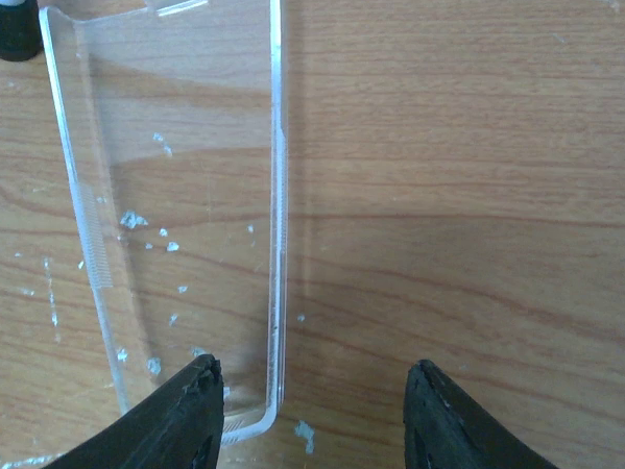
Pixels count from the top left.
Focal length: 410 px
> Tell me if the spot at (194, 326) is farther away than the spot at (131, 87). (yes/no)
No.
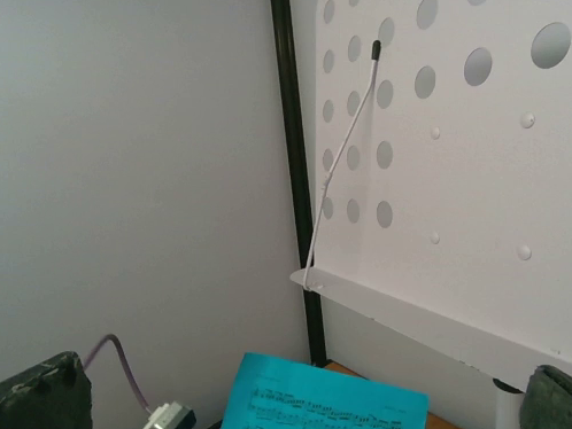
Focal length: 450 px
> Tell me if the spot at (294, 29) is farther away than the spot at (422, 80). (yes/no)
Yes.
